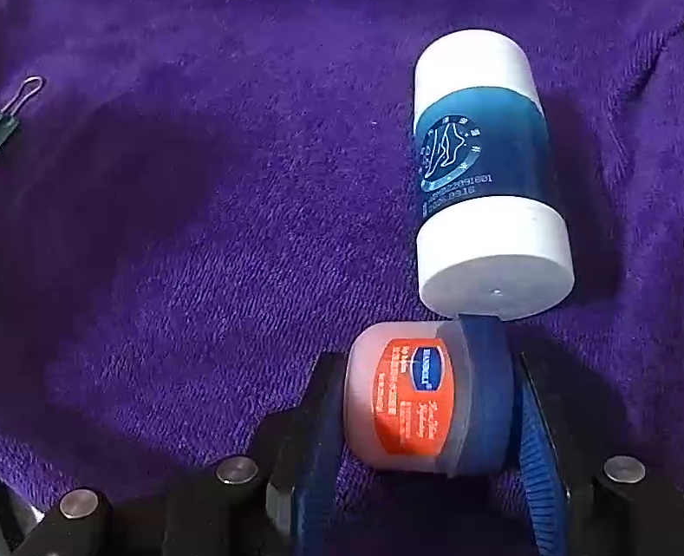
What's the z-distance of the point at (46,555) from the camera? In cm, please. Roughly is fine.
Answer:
6 cm
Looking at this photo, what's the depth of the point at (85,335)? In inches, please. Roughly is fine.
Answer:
6 in
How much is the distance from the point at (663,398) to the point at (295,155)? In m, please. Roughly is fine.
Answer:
0.13 m
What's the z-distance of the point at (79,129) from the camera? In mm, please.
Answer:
194 mm
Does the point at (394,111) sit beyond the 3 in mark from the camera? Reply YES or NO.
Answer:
YES
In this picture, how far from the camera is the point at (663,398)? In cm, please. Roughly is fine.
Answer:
9 cm
